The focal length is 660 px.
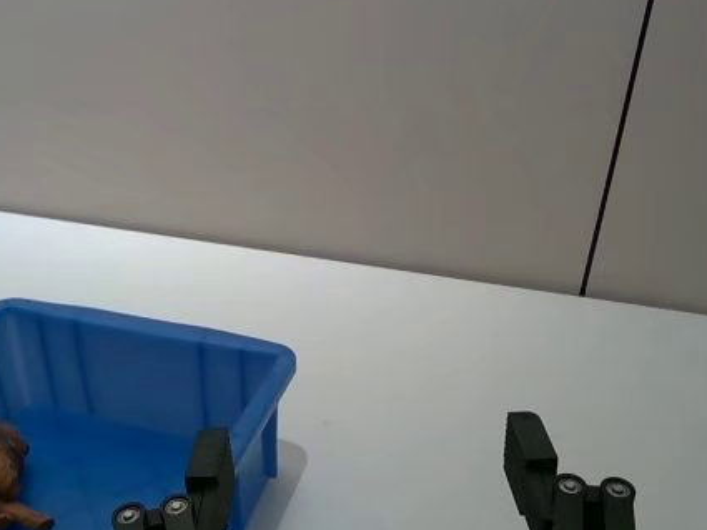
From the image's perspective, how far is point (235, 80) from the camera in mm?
543

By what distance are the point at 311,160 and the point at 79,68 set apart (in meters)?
0.217

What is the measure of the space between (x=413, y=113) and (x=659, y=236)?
0.222 meters

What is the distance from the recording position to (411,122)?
20.87 inches

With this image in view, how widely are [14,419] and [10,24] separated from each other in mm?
359

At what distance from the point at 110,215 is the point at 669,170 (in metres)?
0.493

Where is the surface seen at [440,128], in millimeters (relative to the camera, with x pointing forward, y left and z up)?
(527, -69, 109)

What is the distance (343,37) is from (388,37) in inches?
1.39

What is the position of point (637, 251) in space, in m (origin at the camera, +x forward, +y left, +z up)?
(0.538, -0.234, 0.011)

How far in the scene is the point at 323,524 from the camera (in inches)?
13.17

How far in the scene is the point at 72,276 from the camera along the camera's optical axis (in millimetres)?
539

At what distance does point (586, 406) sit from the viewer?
1.405 ft

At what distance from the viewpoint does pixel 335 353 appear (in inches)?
18.41

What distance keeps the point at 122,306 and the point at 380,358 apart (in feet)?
0.668

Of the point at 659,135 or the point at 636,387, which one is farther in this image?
the point at 659,135

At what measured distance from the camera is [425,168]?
54.6 centimetres

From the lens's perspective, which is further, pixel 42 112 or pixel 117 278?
pixel 42 112

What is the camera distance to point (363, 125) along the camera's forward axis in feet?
1.771

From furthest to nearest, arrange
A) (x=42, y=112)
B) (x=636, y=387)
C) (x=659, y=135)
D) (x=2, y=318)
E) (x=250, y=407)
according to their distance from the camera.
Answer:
(x=42, y=112) > (x=659, y=135) > (x=636, y=387) > (x=2, y=318) > (x=250, y=407)

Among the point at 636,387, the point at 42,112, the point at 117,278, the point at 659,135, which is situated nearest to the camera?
the point at 636,387

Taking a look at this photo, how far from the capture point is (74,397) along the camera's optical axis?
1.247 feet

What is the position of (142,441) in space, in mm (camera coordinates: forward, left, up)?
(372, 121, -101)

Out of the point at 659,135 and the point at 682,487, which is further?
the point at 659,135
